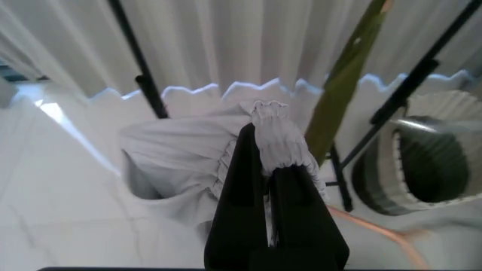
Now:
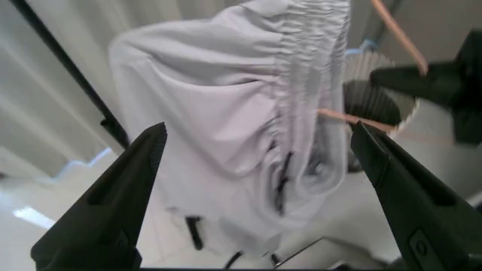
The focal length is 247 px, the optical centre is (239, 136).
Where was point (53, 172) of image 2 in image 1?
[90, 92]
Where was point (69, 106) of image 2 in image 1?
[121, 36]
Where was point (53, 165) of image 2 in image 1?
[92, 86]
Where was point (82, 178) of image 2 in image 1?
[113, 108]
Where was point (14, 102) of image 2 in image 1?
[71, 15]
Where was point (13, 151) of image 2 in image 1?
[59, 61]
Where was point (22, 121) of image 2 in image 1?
[74, 35]
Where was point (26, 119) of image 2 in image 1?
[78, 35]
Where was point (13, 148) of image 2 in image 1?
[60, 59]
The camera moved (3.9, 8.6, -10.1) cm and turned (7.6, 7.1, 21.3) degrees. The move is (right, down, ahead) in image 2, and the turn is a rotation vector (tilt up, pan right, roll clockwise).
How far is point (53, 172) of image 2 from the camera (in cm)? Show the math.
In image 1: (90, 92)
Lens distortion: small
With the camera's turn undone = (90, 92) rotated by (-7.6, -7.1, -21.3) degrees = (45, 190)
Shift in y = 190 - 172 = 18 px
Pixels from centre = 190 - 136 = 54 px
Depth = (focal length * move down - pixels from centre * move ahead) / shift = (247 * 8.6 - 54 * (-10.1)) / 18 = (2124.2 - (-545.4)) / 18 = 2669.6 / 18 = 148.3 cm
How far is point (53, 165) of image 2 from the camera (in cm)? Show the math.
In image 1: (92, 86)
Lens distortion: small
With the camera's turn undone = (92, 86) rotated by (-7.6, -7.1, -21.3) degrees = (45, 183)
Shift in y = 183 - 165 = 18 px
Pixels from centre = 183 - 136 = 47 px
Depth = (focal length * move down - pixels from centre * move ahead) / shift = (247 * 8.6 - 47 * (-10.1)) / 18 = (2124.2 - (-474.7)) / 18 = 2598.9 / 18 = 144.4 cm
